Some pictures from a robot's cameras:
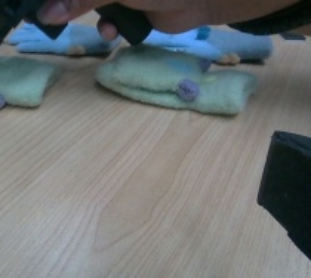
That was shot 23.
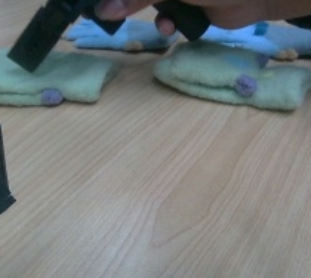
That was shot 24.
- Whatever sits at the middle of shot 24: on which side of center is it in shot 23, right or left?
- left
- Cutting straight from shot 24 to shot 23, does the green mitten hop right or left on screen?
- left
